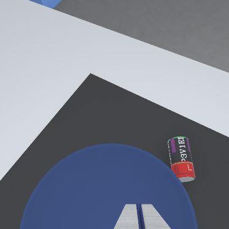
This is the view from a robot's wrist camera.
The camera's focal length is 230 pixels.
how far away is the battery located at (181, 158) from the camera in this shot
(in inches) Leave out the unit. 10.2
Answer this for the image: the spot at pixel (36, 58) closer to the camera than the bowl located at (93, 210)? nope
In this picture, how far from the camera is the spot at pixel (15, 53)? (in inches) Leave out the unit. 15.7
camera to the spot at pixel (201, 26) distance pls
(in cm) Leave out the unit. 151.5
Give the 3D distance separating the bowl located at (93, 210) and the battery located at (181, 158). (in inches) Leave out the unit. 4.6
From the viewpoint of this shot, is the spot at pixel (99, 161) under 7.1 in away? nope
